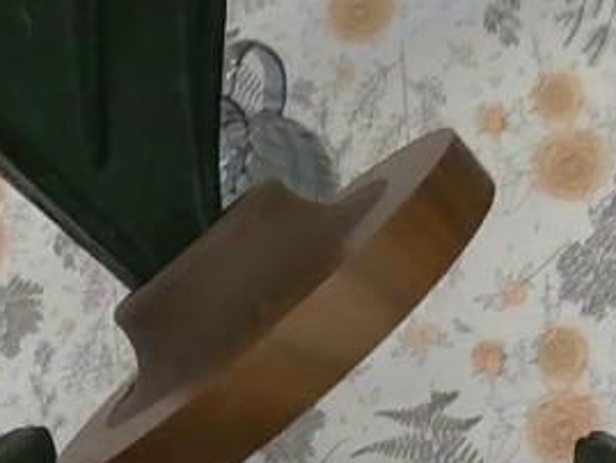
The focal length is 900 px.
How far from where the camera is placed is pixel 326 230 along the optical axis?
0.148m

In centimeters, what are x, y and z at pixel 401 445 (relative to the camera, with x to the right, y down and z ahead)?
(5.3, 12.0, 49.2)

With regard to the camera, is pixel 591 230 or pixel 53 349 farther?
pixel 53 349

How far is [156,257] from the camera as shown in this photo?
17.1 cm

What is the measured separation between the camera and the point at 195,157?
17.4cm

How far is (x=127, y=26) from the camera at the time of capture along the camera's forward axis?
0.542 ft

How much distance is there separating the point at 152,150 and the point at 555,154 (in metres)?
0.377

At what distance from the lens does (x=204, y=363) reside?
137 millimetres

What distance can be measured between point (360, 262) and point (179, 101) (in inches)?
2.47

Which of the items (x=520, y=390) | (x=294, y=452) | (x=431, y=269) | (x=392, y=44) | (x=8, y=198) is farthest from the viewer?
(x=8, y=198)

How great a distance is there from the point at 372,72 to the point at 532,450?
25.1 cm

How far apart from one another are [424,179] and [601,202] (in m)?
0.382

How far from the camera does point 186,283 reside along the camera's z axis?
0.514 feet

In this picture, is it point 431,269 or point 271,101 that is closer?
point 431,269

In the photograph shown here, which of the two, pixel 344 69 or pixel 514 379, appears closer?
pixel 514 379

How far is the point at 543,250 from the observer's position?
493 millimetres

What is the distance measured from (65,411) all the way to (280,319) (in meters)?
0.501

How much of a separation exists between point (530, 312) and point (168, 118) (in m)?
0.354

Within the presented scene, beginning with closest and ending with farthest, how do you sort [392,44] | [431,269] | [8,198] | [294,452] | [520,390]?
[431,269]
[520,390]
[294,452]
[392,44]
[8,198]

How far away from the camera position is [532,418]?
469mm

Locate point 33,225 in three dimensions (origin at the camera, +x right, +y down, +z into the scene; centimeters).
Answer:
(-19.4, -0.3, 64.0)

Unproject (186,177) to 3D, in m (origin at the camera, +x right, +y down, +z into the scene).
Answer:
(-0.023, -0.010, 0.173)

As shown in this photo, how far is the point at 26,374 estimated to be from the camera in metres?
0.607
